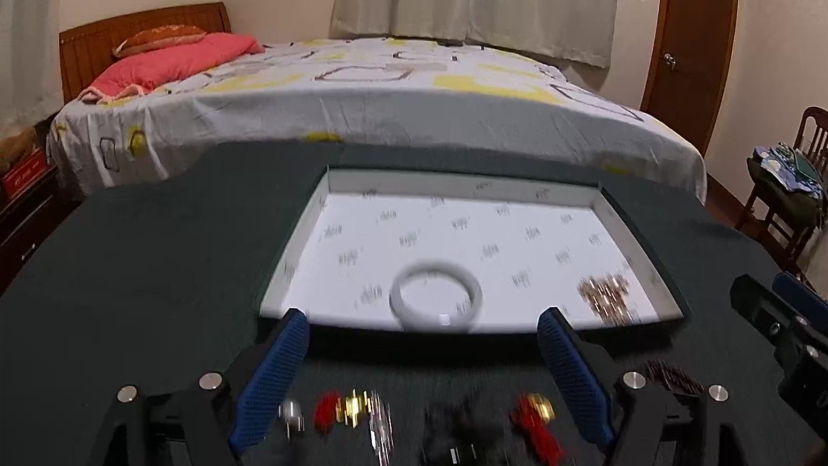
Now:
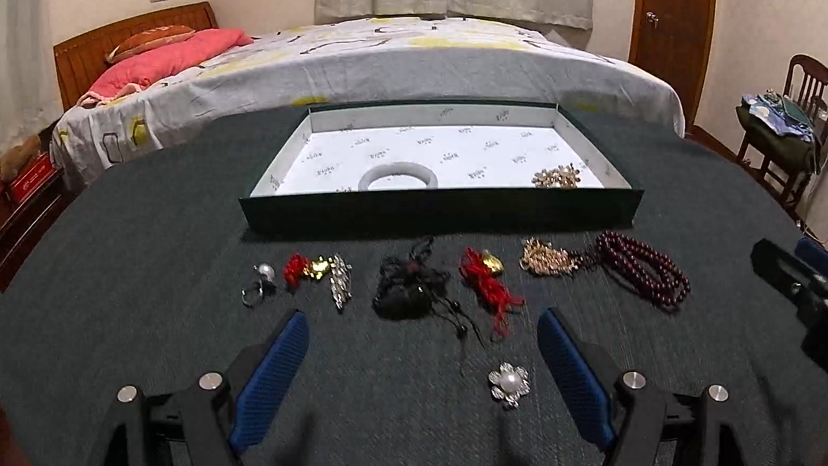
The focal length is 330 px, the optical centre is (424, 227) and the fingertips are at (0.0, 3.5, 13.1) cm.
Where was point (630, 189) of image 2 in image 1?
[679, 317]
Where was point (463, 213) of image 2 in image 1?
[512, 342]
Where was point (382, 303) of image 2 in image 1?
[428, 455]
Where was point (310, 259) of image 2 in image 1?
[341, 393]
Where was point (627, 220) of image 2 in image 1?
[667, 339]
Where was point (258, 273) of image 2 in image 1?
[284, 418]
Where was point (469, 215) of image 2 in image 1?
[518, 344]
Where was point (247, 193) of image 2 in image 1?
[259, 294]
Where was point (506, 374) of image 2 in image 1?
out of view
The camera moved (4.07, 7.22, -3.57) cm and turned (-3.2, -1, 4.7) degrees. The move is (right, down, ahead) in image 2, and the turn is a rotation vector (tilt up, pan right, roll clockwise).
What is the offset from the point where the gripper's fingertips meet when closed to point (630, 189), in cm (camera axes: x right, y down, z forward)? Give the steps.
Match in image 1: (679, 317)
Lens distortion: too large to triangulate
Depth ≈ 22.9 cm
Right of the camera ≈ 16.7 cm
Down from the camera ≈ -3.0 cm
From the fingertips = (right, down, depth) - fingertips = (16.7, -3.0, 22.9) - (0.0, 3.5, 13.1) = (16.7, -6.5, 9.8) cm
Is that point where the fingertips would close? no
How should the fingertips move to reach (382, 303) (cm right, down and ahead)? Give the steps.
Match in image 1: (428, 455)
Lens distortion: too large to triangulate
Depth ≈ 18.5 cm
Right of the camera = (x - centre x) * depth / focal length = (382 - 424) * 18.5 / 330 = -2.4 cm
Down from the camera = (y - centre y) * depth / focal length = (303 - 227) * 18.5 / 330 = 4.3 cm
From the fingertips = (right, down, depth) - fingertips = (-2.4, 4.3, 18.5) - (0.0, 3.5, 13.1) = (-2.4, 0.8, 5.4) cm
Is that point where the fingertips would close? no
